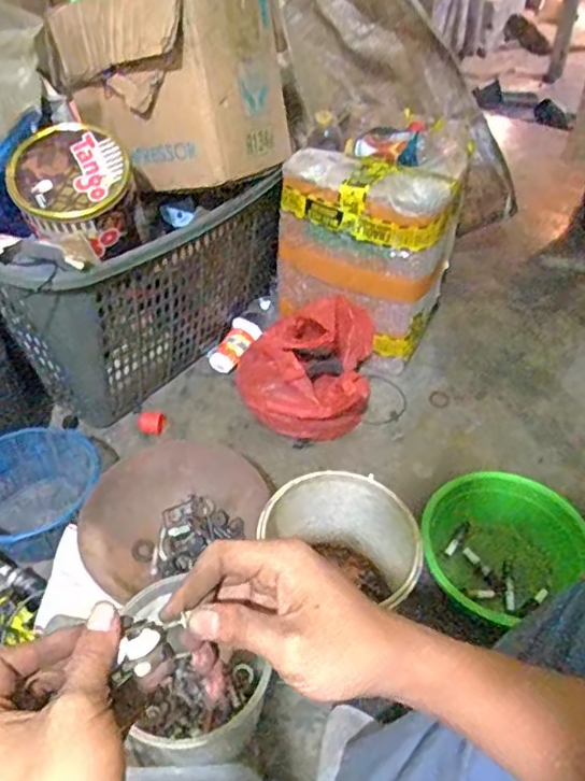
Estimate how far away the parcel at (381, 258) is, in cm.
107.7
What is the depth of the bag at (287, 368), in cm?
105.0
